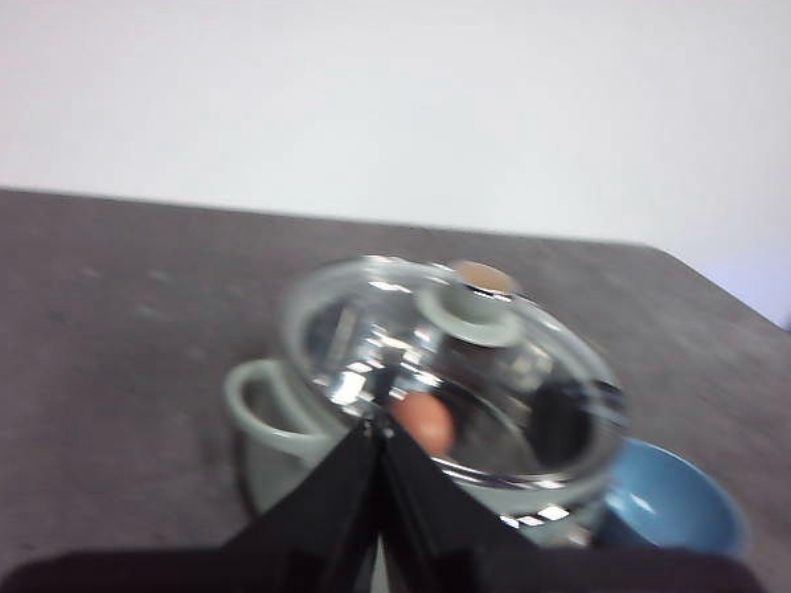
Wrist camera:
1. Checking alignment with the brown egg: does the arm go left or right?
Pretty sure it's right.
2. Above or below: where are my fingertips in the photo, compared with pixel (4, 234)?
In the photo, the fingertips are below pixel (4, 234).
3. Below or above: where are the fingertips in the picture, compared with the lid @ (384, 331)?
The fingertips appear below the lid @ (384, 331) in the picture.
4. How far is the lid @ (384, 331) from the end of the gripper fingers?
roughly 34.5 cm
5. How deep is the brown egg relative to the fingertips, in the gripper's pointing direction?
About 24.1 cm, forward only.
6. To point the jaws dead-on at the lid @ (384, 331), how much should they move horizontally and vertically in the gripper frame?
Shift 0.5 cm to the right and 11.0 cm down.
